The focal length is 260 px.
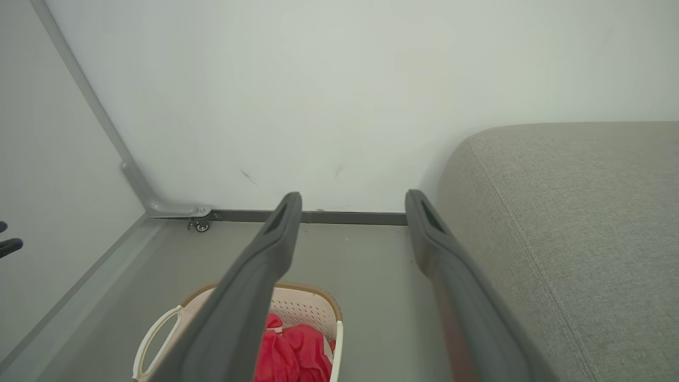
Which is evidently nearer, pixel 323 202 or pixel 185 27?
pixel 185 27

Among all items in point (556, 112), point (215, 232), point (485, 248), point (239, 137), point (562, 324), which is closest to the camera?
point (562, 324)

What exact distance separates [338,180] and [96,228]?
65.3 cm

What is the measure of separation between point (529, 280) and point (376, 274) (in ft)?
1.365

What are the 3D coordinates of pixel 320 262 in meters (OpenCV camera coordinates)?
(-0.054, 0.136, 0.696)

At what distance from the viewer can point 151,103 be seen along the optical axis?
0.617 meters

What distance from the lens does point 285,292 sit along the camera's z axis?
0.466 m

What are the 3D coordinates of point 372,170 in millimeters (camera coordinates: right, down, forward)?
(79, -101, 647)

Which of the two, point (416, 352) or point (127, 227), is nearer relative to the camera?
point (416, 352)

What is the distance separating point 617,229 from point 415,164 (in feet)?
1.334

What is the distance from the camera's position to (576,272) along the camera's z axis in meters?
0.232

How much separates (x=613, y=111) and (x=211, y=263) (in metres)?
0.971

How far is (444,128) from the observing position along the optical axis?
55.1 cm

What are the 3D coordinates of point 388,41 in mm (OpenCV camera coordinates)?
(86, -308, 468)

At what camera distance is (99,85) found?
610 millimetres

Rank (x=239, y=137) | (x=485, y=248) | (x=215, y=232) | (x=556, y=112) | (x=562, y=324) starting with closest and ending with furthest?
(x=562, y=324) → (x=485, y=248) → (x=556, y=112) → (x=239, y=137) → (x=215, y=232)

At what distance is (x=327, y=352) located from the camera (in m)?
0.447

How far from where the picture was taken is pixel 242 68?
540 mm

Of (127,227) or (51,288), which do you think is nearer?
(51,288)

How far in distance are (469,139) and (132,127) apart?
805mm

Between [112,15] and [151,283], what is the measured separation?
0.629m

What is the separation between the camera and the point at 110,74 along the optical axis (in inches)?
23.19

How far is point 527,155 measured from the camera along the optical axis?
0.362m
